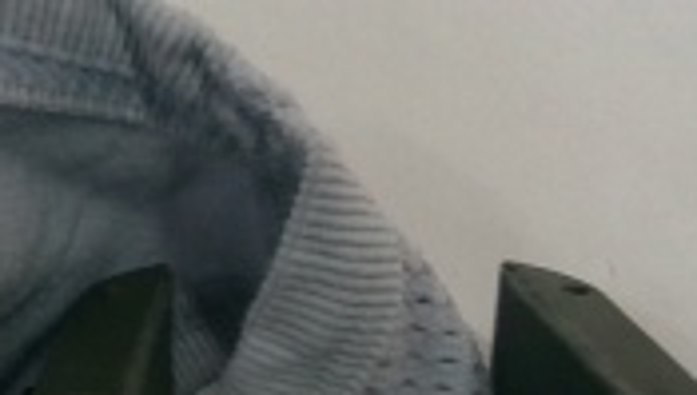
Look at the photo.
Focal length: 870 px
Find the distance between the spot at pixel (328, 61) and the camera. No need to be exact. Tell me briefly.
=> Depth: 138 millimeters.
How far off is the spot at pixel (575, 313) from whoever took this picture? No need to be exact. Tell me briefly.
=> Looks like 86 millimeters.
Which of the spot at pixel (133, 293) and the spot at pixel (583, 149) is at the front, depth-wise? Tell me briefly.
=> That's the spot at pixel (133, 293).
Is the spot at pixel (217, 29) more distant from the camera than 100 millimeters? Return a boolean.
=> true
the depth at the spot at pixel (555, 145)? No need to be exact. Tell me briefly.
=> It's roughly 133 millimeters from the lens.
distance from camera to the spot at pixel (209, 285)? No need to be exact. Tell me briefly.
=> Approximately 98 millimeters.
